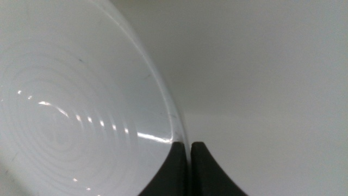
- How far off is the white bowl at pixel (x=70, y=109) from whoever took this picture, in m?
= 0.136
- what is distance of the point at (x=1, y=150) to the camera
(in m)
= 0.157
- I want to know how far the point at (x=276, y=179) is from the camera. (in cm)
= 22.7
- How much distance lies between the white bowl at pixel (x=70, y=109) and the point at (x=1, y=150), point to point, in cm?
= 6.3
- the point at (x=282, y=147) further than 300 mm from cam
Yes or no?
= No.
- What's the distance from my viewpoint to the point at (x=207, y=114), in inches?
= 9.1
